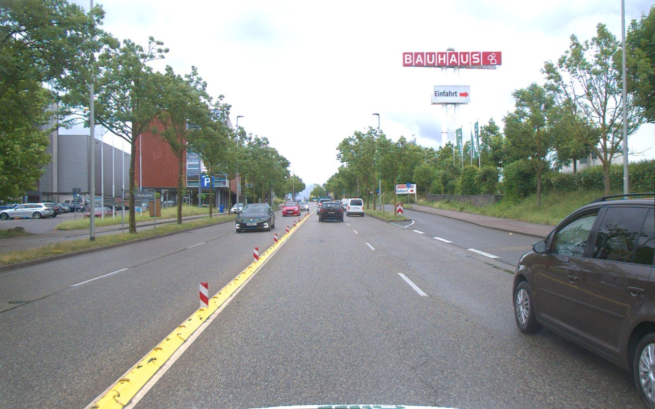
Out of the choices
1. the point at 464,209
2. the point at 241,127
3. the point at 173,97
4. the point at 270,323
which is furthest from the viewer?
the point at 241,127

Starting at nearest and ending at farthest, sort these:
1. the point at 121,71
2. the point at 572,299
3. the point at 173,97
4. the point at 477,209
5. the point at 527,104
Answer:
the point at 572,299
the point at 121,71
the point at 173,97
the point at 527,104
the point at 477,209

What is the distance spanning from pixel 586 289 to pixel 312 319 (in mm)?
3398

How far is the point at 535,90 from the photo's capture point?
116ft

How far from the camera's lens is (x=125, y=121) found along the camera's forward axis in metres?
24.2

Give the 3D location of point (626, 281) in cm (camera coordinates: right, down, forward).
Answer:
(243, 63, 456)

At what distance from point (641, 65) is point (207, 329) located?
77.4ft

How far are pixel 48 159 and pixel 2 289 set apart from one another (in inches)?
867

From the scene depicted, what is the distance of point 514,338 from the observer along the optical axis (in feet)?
20.9

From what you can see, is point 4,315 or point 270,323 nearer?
point 270,323

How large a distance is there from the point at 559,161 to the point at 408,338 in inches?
1231

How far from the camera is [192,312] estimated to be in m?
7.78

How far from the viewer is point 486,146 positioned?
57387 millimetres

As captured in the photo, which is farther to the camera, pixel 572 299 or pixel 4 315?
pixel 4 315

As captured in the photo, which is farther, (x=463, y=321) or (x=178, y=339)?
(x=463, y=321)

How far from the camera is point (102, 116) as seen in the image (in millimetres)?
26285

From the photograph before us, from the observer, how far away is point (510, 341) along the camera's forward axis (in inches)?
249

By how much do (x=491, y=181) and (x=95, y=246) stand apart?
39296 mm

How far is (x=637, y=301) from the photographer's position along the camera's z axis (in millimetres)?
4370

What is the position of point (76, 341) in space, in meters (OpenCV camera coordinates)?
(-2.92, 1.53, 6.29)

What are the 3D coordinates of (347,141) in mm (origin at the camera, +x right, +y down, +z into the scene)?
(1722, -6558, 63508)

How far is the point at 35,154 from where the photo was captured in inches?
1187

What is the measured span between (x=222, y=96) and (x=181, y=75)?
5.98 metres
